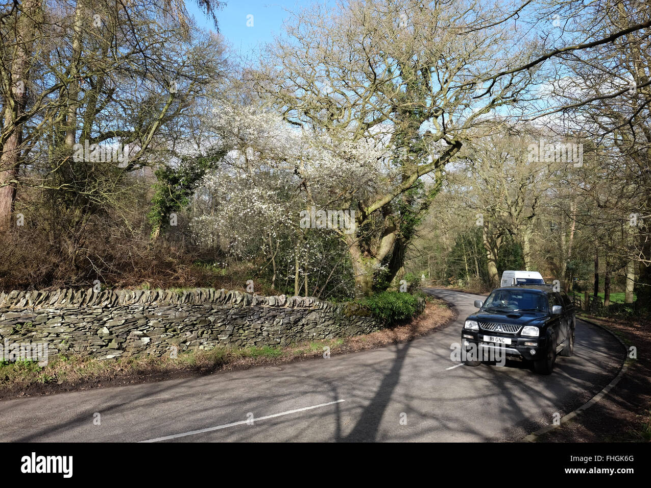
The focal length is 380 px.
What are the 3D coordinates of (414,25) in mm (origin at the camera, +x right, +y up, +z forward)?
(3329, 8177, 14148)

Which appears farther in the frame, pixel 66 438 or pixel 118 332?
pixel 118 332

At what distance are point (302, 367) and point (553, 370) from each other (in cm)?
598

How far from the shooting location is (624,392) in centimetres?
710

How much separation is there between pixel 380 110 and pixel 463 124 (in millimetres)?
3497

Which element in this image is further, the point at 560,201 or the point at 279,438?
the point at 560,201

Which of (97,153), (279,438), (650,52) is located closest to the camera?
(279,438)

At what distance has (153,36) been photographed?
36.2ft

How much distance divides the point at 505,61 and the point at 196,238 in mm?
14361

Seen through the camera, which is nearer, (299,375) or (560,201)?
(299,375)

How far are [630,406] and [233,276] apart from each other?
36.6ft

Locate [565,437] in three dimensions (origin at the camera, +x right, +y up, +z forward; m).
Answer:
(3.23, -2.60, 5.07)

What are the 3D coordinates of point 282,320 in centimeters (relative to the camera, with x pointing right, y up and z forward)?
(-129, -227, 1126)

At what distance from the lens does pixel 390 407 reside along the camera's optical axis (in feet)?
20.9

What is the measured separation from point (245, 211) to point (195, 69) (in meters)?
5.59

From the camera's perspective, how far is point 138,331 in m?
8.97

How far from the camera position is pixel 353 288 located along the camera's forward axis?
608 inches

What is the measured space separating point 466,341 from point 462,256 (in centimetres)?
3869

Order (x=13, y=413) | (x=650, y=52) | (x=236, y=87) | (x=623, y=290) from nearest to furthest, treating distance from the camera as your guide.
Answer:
(x=13, y=413)
(x=650, y=52)
(x=236, y=87)
(x=623, y=290)

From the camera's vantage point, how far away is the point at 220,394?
23.1 feet

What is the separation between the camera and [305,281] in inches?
558

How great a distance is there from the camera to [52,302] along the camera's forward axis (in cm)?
833

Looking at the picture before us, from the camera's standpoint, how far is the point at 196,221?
1484 cm
